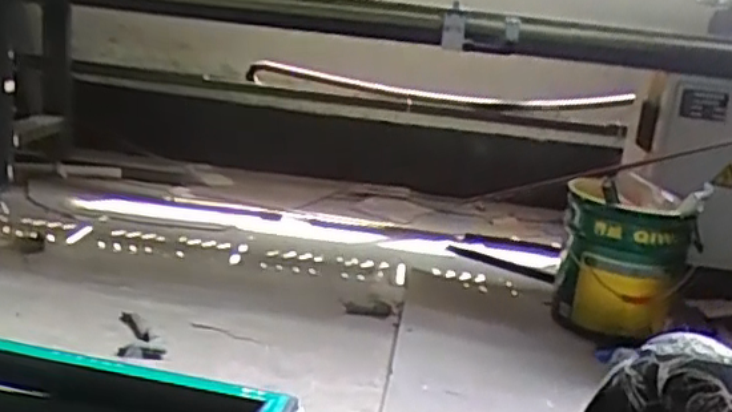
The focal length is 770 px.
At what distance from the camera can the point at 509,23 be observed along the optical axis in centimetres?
178.1

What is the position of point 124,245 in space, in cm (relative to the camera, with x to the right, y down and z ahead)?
(-67.2, 10.9, 213.9)

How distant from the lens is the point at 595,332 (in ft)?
5.769

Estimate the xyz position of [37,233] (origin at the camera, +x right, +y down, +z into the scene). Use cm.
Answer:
(-90.5, 7.5, 212.2)

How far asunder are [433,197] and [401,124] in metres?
0.347

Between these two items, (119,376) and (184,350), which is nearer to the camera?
(119,376)

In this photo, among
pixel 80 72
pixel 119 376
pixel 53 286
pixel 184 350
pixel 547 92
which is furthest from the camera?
pixel 80 72

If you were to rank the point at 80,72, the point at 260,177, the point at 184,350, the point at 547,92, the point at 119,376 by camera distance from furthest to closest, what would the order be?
the point at 260,177 → the point at 80,72 → the point at 547,92 → the point at 184,350 → the point at 119,376

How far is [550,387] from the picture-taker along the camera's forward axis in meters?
1.536

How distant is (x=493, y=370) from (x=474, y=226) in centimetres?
99.4

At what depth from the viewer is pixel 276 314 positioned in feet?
5.829

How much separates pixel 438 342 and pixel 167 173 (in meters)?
1.480

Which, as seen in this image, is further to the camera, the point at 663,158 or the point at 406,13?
the point at 663,158

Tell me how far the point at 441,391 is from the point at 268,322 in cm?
44.8

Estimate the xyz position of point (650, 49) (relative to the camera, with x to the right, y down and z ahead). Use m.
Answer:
(0.727, -0.400, 1.969)

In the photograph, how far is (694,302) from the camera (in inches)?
78.04

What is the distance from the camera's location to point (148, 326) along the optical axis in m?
1.636

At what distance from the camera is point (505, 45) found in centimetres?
180.4

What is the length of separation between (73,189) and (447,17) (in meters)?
1.478

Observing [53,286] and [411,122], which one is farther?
[411,122]

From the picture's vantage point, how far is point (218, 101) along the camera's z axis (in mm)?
2629

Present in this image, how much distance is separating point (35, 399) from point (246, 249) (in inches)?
43.91

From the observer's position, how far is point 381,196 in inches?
109.60
